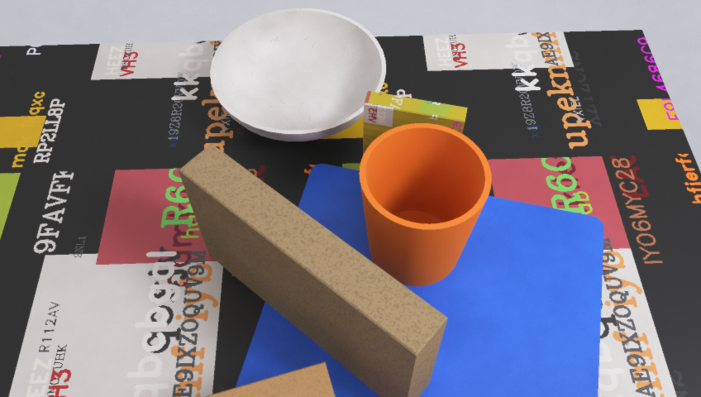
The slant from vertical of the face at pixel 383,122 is 0°.
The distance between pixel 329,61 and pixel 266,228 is 22.6 cm.
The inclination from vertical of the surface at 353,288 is 90°.
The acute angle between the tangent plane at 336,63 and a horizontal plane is 30°.
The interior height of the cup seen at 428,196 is 7.7 cm.
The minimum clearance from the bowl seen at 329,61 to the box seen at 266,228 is 6.1 cm.
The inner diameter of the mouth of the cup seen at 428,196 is 6.6 cm.
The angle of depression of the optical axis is 56°.
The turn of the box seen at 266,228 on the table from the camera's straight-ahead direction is 49°.
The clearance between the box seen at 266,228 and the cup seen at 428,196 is 3.1 cm.
